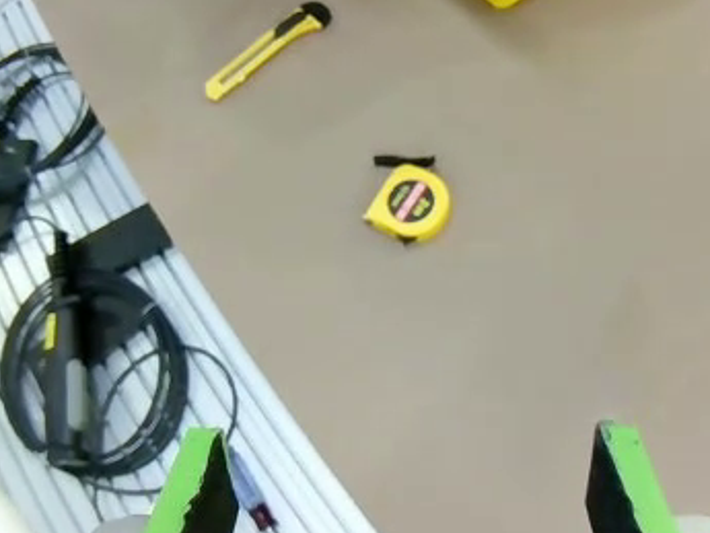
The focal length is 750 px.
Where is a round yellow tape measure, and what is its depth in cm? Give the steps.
Position in the image: (410, 206)
Edges: (376, 197), (450, 201)
Span in pixels = √((450 − 376)² + (201 − 197)²) = 74 px
Real span ≈ 6.3 cm
Depth = focal length × real span / span in pixels = 750 × 6.3 / 74 = 63.9 cm
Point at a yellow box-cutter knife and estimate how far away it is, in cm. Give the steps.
Position in the image: (309, 19)
Edges: (206, 90), (326, 7)
Span in pixels = √((326 − 206)² + (90 − 7)²) = 146 px
Real span ≈ 14.8 cm
Depth = focal length × real span / span in pixels = 750 × 14.8 / 146 = 76.0 cm
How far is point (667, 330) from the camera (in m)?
0.549
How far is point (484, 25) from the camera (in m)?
0.696
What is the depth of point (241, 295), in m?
0.654
